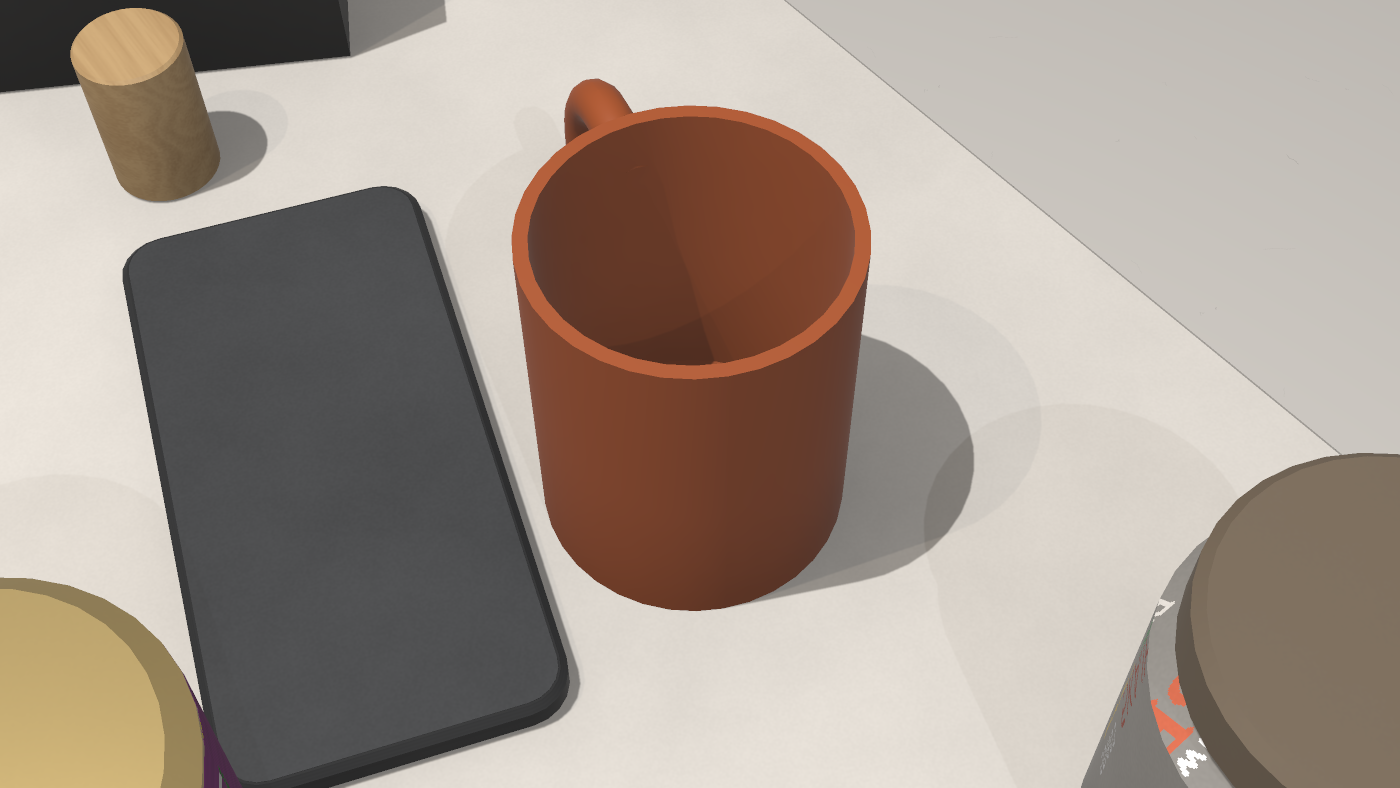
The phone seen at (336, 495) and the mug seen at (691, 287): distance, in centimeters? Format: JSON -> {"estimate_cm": 9.0}
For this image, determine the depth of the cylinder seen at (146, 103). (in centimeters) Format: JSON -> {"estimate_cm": 42.3}
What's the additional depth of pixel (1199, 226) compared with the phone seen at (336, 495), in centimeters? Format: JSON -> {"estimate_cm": 108.9}
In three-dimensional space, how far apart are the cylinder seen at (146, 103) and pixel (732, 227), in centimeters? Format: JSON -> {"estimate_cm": 15.0}
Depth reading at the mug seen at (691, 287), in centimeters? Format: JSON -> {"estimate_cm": 39.5}
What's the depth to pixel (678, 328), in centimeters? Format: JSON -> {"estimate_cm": 40.6}
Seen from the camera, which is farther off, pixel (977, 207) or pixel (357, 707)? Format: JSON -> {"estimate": "pixel (977, 207)"}
